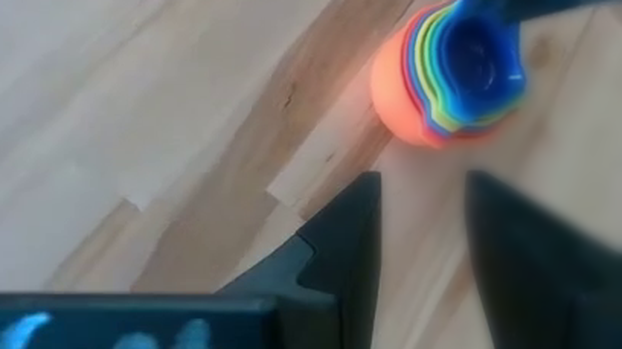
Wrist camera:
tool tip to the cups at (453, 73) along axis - 0.173 m.
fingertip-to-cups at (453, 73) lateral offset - Right: 0.028 m.
